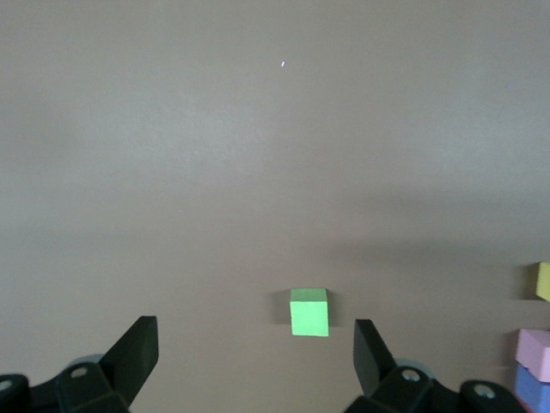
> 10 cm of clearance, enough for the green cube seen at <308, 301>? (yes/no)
Yes.
